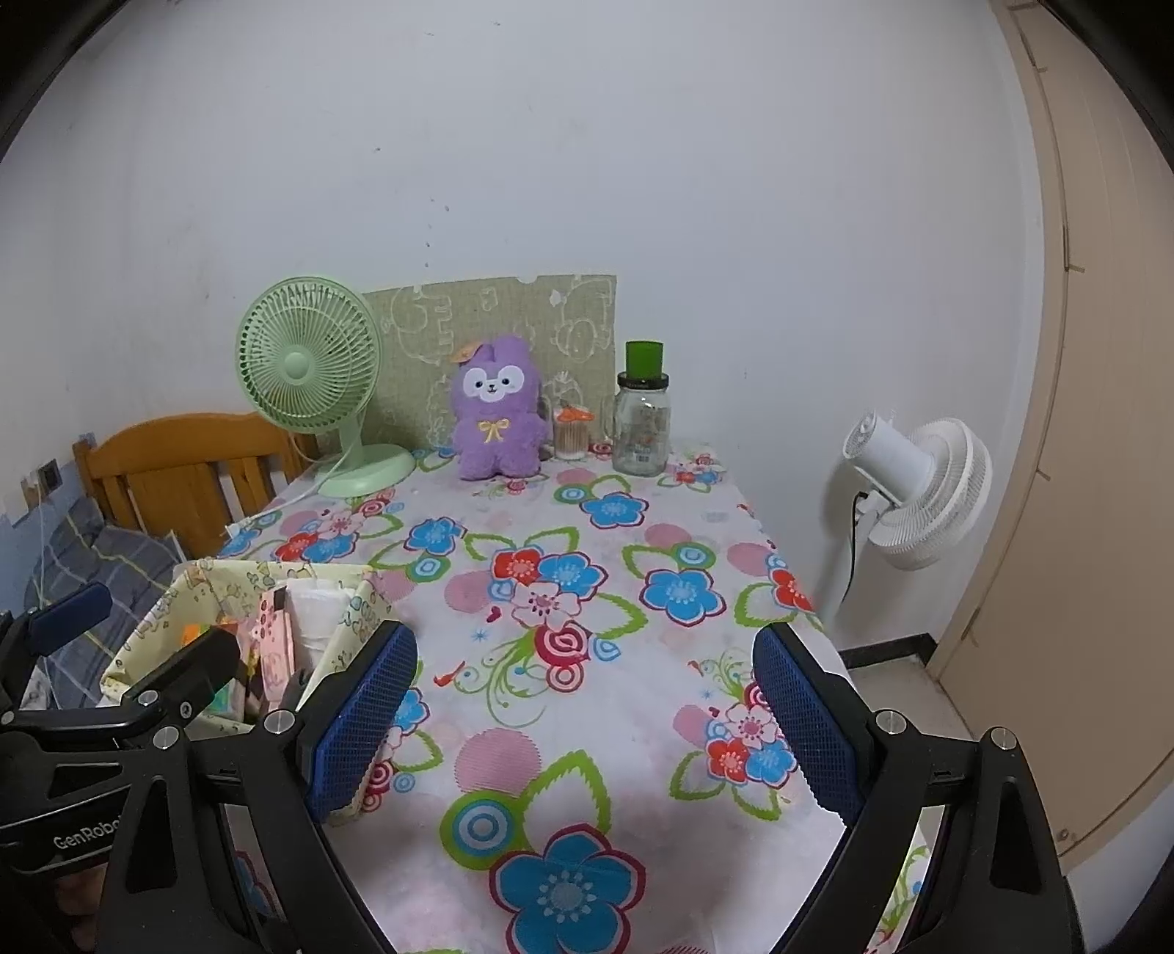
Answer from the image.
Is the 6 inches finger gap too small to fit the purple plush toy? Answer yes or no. no
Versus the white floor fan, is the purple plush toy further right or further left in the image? left
